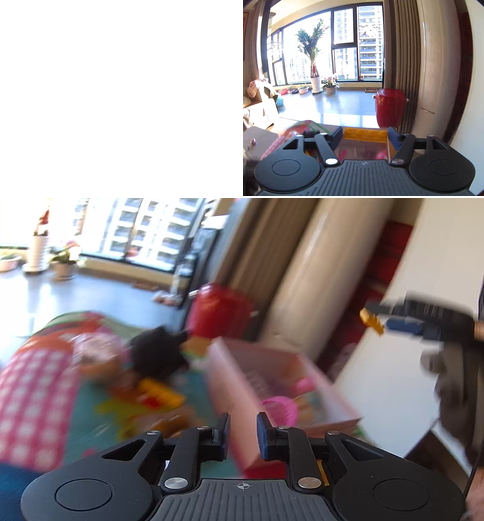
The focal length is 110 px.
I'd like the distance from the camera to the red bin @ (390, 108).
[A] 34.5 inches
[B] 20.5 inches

A

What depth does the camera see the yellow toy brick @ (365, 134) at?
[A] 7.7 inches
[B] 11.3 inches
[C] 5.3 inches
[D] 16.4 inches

C

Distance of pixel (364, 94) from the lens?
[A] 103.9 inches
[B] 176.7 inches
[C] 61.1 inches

A

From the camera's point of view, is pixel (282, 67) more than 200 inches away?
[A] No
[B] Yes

A

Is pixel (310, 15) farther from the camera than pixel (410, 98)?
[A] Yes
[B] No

A

